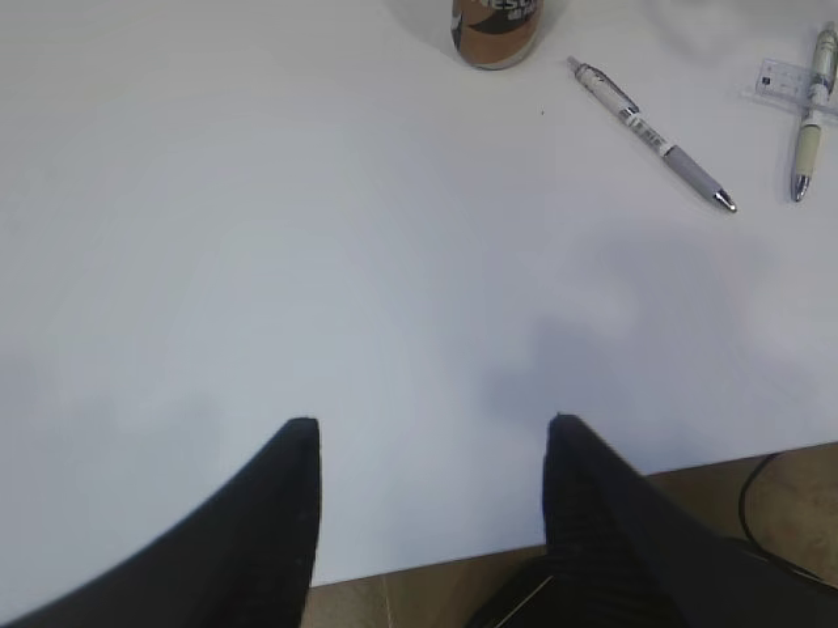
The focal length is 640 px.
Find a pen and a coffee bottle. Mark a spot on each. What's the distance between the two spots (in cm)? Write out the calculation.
Pen: at (597, 84), depth ≈ 42.4 cm
Coffee bottle: at (492, 32), depth ≈ 40.2 cm
Gap in the image plane ≈ 7.5 cm
Depth gap = 42.4 - 40.2 = 2.2 cm
Total distance = sqrt(gap in the image plane^2 + depth gap^2) = sqrt(7.5^2 + 2.2^2) = 7.8 cm
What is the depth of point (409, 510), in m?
0.338
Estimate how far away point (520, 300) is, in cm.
37.8
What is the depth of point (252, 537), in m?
0.079
